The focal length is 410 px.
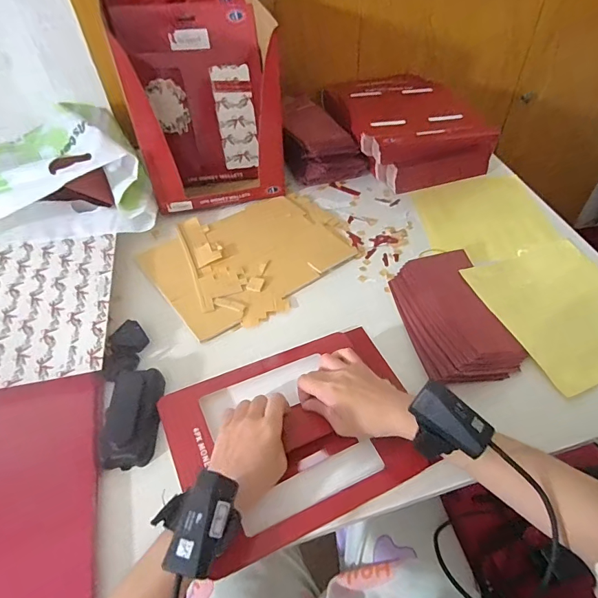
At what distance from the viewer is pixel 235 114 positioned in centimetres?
69.8

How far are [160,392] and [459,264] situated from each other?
421mm

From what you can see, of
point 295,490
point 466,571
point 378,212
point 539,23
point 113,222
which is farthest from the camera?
point 539,23

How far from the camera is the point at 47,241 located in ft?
2.020

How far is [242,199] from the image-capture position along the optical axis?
0.703 metres

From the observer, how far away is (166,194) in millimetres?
662

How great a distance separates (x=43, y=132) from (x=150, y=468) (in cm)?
59.0

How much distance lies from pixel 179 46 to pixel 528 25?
2.480 feet

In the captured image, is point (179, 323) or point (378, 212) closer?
point (179, 323)

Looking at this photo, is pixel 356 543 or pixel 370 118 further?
pixel 370 118

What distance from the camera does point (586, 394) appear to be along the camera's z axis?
493mm

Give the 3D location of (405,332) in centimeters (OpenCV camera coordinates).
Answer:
(13.7, 4.4, 51.9)

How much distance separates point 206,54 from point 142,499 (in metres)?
0.614

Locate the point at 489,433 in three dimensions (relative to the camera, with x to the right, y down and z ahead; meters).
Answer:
(0.161, 0.114, 0.328)

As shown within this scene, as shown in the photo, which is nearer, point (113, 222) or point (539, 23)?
point (113, 222)

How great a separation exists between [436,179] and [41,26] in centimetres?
67.9

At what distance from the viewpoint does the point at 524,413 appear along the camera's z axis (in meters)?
0.469

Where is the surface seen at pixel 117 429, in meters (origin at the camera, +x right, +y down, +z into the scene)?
(-0.185, 0.136, 0.435)

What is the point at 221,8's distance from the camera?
0.655 m

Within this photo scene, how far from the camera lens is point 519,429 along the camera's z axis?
1.543 feet

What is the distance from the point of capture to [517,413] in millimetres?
472

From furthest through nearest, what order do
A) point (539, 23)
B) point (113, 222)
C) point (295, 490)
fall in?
point (539, 23) > point (113, 222) > point (295, 490)

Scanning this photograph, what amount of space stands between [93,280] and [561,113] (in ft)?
4.055
